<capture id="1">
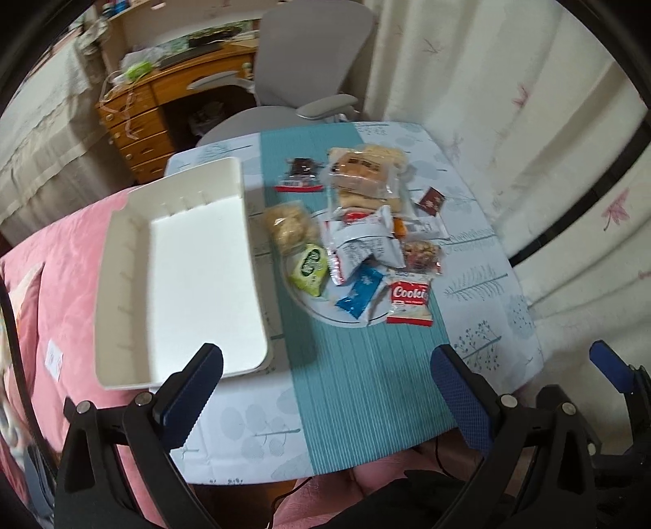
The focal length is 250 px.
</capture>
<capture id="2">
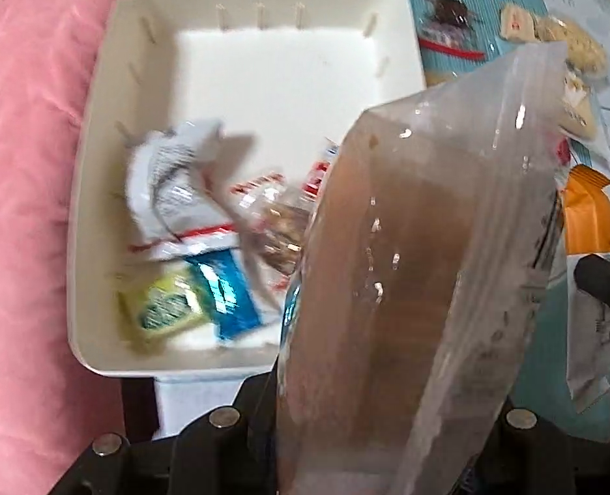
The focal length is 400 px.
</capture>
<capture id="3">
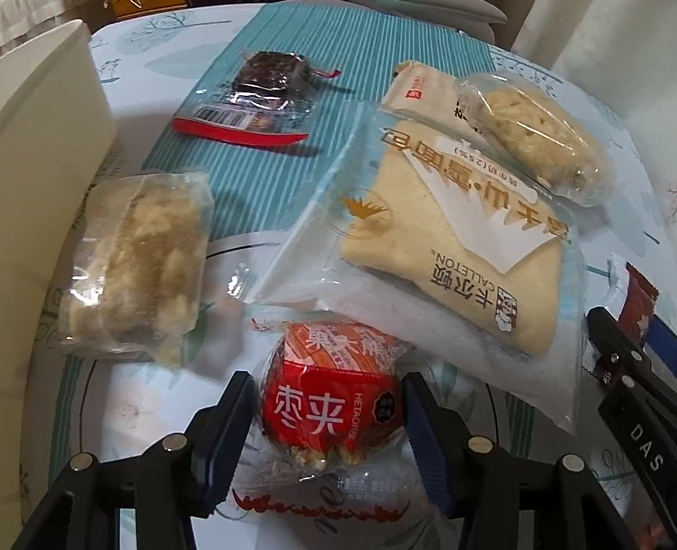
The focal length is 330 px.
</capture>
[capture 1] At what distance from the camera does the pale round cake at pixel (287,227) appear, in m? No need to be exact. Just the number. 0.35
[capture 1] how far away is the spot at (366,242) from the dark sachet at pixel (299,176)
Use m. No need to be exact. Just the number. 0.21
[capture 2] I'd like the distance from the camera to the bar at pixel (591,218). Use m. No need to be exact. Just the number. 0.17
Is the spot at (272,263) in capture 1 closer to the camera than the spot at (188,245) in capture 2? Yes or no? No
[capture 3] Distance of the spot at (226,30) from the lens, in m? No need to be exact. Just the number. 0.22
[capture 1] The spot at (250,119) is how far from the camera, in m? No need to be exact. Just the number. 0.81
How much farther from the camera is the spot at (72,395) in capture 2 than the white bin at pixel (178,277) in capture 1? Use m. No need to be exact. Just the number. 0.08
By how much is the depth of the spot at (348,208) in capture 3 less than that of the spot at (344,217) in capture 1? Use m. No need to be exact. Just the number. 0.25
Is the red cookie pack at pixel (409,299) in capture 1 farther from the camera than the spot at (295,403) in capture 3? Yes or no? Yes
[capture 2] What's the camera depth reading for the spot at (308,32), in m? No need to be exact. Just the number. 0.35
